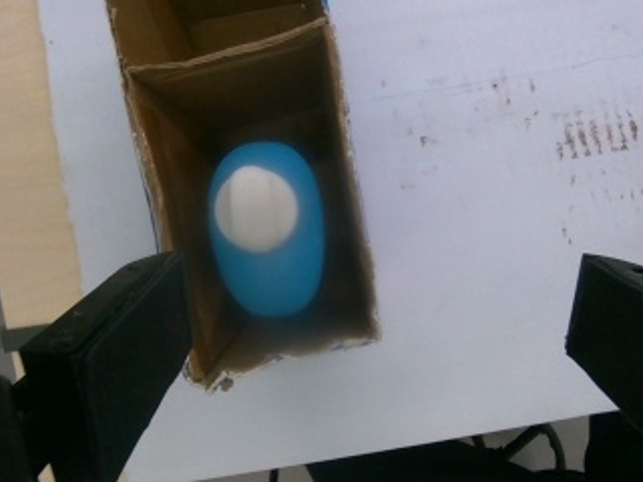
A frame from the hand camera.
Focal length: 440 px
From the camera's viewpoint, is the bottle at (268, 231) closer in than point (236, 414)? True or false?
true
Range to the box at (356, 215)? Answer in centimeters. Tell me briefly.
In this image, the depth of the box at (356, 215) is roughly 20.4 centimeters.
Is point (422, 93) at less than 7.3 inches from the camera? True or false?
false
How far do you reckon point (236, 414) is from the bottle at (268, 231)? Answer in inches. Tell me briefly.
As the crow flies, point (236, 414) to the bottle at (268, 231) is 10.2 inches.
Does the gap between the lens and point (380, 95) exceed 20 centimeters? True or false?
true
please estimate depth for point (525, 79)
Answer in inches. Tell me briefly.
Point (525, 79) lies at roughly 14.2 inches from the camera.
